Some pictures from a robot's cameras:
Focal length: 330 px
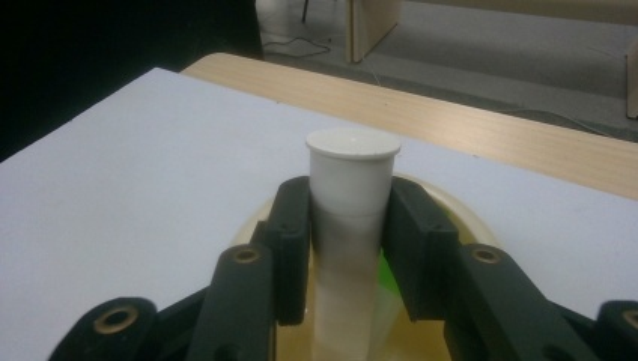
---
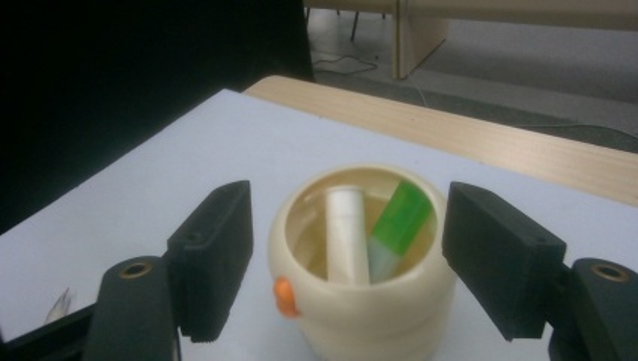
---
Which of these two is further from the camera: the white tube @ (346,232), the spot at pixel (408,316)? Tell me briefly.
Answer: That would be the white tube @ (346,232).
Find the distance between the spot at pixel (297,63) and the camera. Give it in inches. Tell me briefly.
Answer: Maybe 46.9 inches.
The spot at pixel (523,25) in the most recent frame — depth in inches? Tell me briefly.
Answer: The spot at pixel (523,25) in the most recent frame sits about 78.5 inches away.
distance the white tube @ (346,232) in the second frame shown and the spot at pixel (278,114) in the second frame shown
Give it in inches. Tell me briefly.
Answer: ~11.6 inches
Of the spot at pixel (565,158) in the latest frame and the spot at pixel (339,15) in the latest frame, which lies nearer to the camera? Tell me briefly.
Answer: It looks like the spot at pixel (565,158) in the latest frame is nearer.
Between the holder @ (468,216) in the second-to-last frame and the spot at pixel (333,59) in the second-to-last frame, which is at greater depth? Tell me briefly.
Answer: The spot at pixel (333,59) in the second-to-last frame is the farther one.
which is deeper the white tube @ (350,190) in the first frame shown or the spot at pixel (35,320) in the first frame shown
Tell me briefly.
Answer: Farther: the spot at pixel (35,320) in the first frame shown
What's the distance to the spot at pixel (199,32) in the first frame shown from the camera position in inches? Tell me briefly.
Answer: Approximately 35.5 inches.
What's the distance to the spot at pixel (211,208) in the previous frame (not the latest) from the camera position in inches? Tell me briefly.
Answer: Roughly 10.0 inches.
